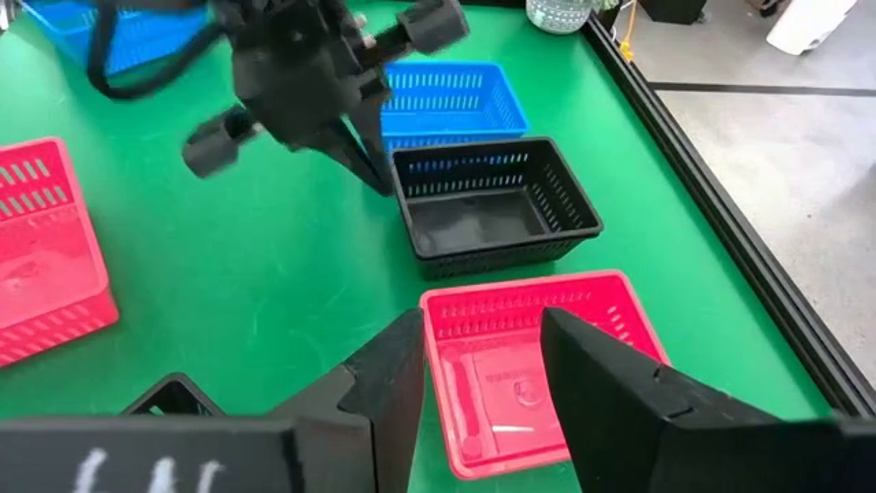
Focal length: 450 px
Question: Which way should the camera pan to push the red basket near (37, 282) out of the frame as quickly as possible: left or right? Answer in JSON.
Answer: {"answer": "right"}

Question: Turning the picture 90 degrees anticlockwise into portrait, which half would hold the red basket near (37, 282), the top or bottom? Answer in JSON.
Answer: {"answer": "bottom"}

